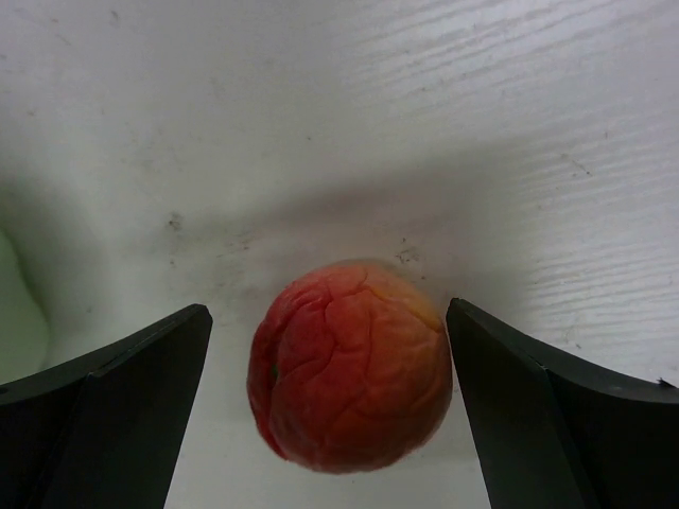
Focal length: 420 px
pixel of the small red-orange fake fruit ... (x=350, y=367)
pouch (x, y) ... not visible
